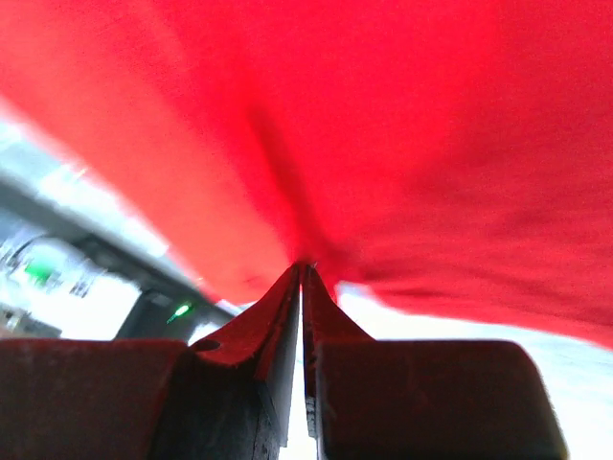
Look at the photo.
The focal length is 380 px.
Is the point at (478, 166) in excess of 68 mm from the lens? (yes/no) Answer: Yes
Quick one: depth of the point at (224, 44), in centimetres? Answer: 8.6 cm.
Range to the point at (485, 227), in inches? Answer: I'd say 4.2 in.
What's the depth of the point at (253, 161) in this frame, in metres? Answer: I'd say 0.122 m.
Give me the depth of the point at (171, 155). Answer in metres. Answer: Maybe 0.138 m.
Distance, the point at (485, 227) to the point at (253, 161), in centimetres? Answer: Just about 7.3 cm.
